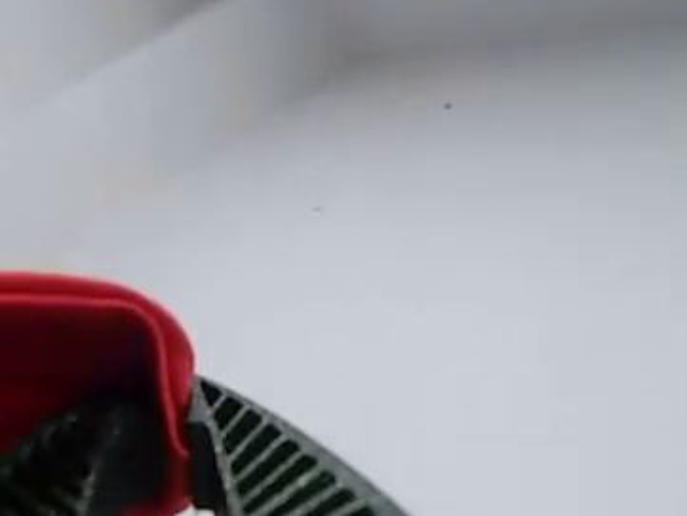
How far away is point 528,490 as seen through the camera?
2.078 feet

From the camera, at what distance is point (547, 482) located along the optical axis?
0.63 m

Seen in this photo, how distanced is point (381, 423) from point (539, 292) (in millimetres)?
195

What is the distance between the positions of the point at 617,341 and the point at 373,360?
0.21 meters

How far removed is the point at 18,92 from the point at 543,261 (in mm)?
988

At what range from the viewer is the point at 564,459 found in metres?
0.64

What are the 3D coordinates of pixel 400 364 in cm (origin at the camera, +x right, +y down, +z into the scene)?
(5.1, 9.7, 80.3)

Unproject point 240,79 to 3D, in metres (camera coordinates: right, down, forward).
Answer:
(-0.192, -0.336, 1.604)

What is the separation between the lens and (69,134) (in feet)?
4.67

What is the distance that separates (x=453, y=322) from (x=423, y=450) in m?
0.16

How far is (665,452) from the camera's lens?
0.62 metres

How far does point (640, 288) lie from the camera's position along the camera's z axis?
772 millimetres

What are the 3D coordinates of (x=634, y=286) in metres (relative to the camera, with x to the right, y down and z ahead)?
(0.246, 0.024, 0.778)

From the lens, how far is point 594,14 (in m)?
1.30

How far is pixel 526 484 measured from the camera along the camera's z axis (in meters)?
0.64

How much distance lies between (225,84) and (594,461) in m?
1.13

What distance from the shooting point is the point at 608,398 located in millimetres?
678
